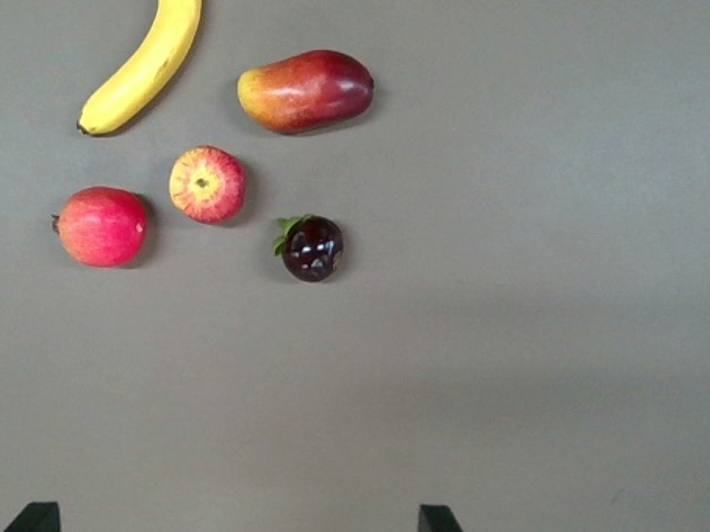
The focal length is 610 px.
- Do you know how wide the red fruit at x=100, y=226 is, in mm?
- 83 millimetres
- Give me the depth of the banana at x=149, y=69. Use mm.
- 552 millimetres
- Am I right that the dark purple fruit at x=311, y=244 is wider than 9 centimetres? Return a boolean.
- false
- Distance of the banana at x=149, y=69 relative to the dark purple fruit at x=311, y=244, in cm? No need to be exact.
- 22 centimetres
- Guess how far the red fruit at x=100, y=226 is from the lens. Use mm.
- 544 millimetres
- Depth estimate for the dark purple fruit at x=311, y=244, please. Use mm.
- 552 millimetres
